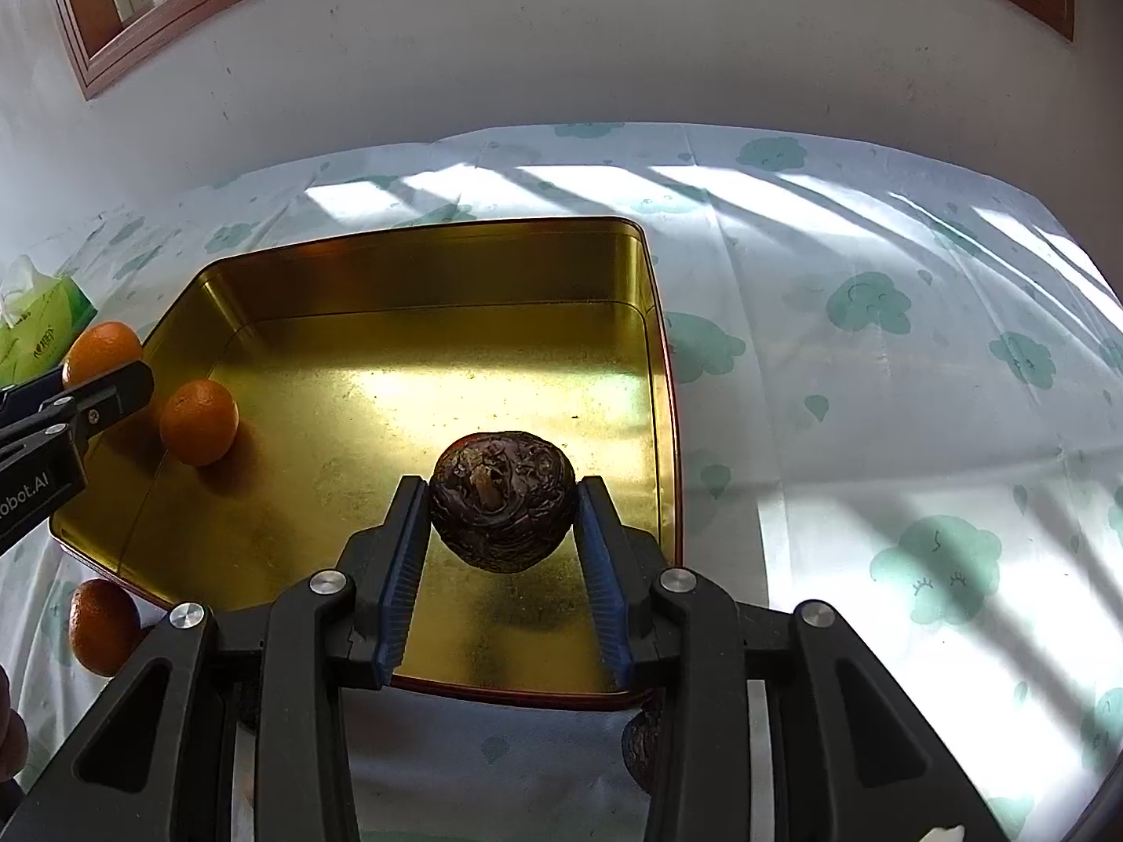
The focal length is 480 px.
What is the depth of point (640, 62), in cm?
42.5
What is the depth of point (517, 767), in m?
0.104
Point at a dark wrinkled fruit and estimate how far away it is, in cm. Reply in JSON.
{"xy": [500, 490], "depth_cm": 10.7}
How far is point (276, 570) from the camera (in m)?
0.161
